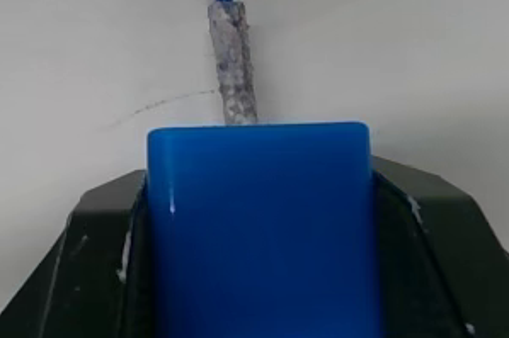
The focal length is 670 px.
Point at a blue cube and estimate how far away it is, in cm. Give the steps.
Position in the image: (263, 225)
Edges: (155, 247), (372, 236)
Size in the image = √((372 - 155)² + (247 - 236)²) = 217 px
Actual size ≈ 2.7 cm
Distance = focal length · actual size / size in the image = 670 · 2.7 / 217 = 8.3 cm
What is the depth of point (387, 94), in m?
0.11
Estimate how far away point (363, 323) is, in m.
0.08
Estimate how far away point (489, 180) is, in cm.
10.6
